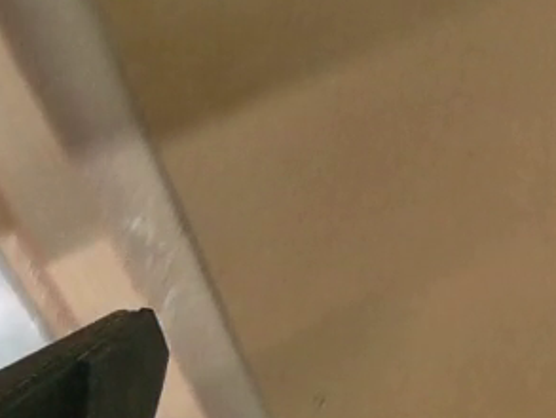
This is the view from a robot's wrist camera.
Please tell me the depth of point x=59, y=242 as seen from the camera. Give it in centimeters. 19 cm
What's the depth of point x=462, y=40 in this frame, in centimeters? 22 cm
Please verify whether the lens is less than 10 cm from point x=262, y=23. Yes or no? no
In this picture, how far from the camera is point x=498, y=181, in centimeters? 24 cm
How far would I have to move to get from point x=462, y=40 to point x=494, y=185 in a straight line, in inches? 2 in
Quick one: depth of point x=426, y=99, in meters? 0.22 m
